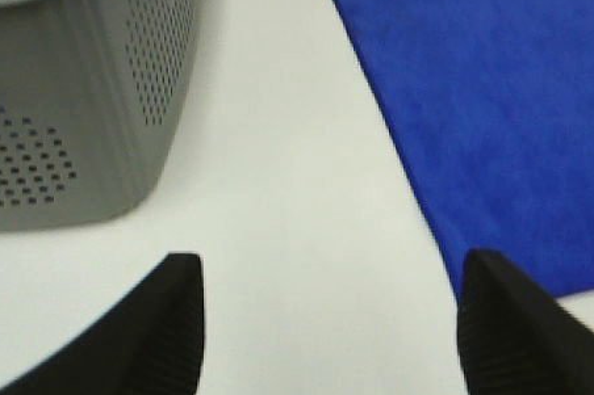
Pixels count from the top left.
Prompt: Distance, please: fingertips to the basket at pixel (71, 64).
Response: 27.0 cm

